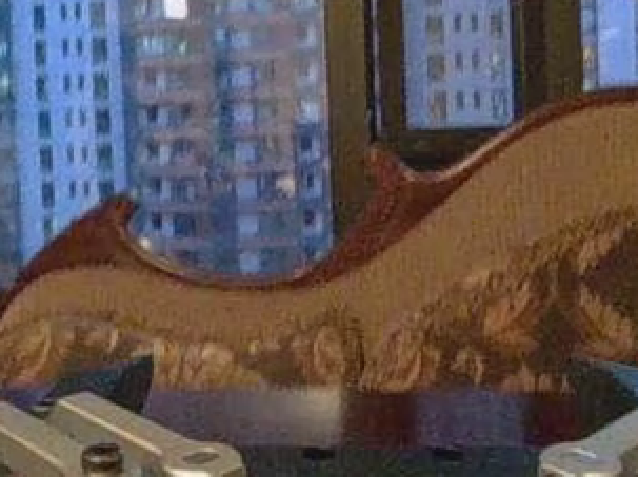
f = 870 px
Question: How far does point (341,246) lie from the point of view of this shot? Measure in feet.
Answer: 6

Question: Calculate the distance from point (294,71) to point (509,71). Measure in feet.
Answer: 2

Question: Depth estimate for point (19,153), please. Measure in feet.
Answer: 9

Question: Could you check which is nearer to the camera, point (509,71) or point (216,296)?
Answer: point (216,296)

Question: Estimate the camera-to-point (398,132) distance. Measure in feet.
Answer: 7

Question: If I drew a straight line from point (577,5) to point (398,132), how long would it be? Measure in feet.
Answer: 2

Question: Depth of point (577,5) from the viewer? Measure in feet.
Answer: 8

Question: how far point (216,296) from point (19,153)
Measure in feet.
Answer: 4

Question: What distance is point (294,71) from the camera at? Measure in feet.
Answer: 8

